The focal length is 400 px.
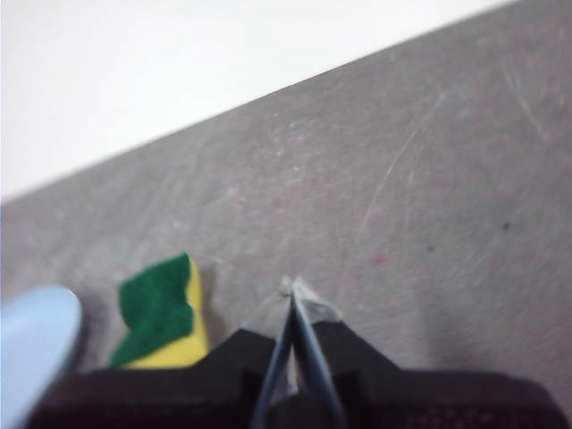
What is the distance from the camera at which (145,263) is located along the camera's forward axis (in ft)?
1.445

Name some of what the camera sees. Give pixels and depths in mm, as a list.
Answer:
- cloth [162, 314]: 304 mm
- plate [30, 343]: 389 mm

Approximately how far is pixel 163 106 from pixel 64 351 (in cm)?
55.0

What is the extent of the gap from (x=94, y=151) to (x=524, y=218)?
81.7 cm

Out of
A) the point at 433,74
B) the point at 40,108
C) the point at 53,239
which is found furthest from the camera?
the point at 40,108

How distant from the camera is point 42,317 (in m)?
0.413

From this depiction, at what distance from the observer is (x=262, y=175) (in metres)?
0.499

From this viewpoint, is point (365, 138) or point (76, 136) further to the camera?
point (76, 136)

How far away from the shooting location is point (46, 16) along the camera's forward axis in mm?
694

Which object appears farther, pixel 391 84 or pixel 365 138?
pixel 391 84

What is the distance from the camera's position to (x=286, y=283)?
0.318 metres

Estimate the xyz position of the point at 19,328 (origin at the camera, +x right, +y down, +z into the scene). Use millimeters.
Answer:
(-282, 119, 415)

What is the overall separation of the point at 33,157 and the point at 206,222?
0.609 metres

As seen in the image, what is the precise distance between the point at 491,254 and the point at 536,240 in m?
0.029

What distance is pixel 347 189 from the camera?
1.304ft

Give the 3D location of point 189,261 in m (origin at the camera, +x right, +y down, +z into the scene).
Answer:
(-0.091, 0.042, 0.352)

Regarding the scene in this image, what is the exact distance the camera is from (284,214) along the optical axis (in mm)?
406

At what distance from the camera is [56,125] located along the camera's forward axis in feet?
2.664
